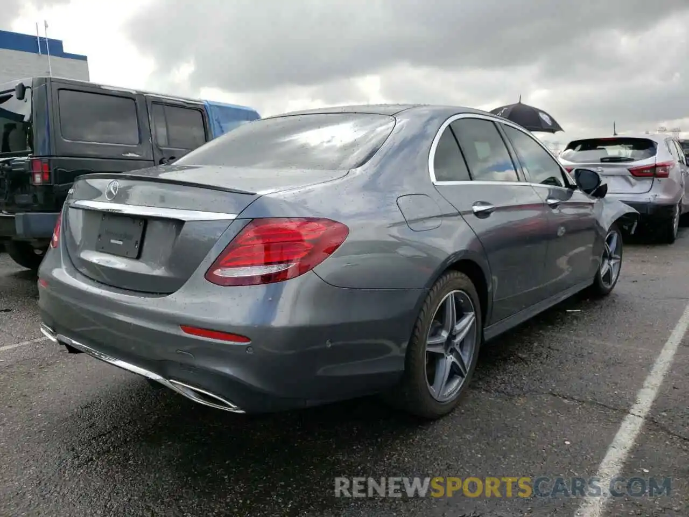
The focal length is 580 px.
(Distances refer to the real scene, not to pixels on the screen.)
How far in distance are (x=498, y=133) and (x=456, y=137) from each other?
0.57 meters

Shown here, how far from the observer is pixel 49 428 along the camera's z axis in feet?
8.91

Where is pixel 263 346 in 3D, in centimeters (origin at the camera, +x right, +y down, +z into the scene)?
(-28, 31, 201)

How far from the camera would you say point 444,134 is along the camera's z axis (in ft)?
9.83

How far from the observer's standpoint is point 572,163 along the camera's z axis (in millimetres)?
8039

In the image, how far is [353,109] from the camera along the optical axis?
326 cm

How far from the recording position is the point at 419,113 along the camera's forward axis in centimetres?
299

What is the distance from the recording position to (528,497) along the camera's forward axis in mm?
2182

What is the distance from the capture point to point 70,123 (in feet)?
17.9

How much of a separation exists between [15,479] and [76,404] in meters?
0.70

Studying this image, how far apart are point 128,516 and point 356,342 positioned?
1019 mm

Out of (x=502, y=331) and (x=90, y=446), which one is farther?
(x=502, y=331)

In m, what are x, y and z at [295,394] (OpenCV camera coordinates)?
(-0.18, 0.50, 2.12)

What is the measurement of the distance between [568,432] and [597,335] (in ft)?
5.38

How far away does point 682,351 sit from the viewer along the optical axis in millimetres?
3736

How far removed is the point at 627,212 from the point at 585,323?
1.40 metres

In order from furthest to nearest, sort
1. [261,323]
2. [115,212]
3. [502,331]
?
[502,331], [115,212], [261,323]

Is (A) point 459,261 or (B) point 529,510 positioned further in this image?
(A) point 459,261

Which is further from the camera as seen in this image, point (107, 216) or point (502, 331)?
point (502, 331)

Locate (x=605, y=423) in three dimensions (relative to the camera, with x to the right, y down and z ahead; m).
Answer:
(1.24, 0.78, 2.75)

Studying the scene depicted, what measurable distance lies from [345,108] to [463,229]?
1063 millimetres

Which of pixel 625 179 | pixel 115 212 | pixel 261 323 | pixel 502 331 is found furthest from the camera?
pixel 625 179

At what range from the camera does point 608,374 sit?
11.1 ft
